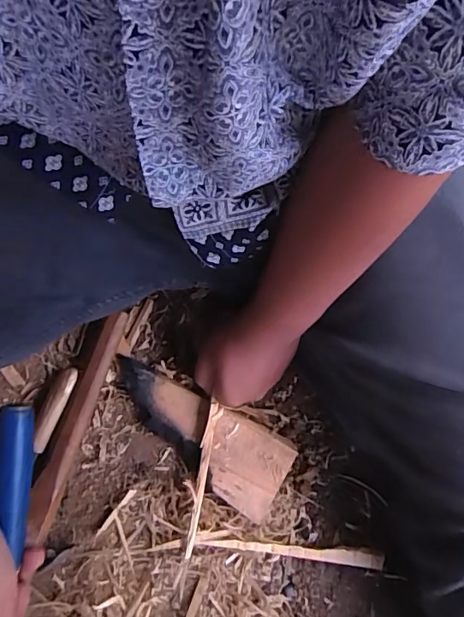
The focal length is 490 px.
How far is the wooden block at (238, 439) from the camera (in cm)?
50.7
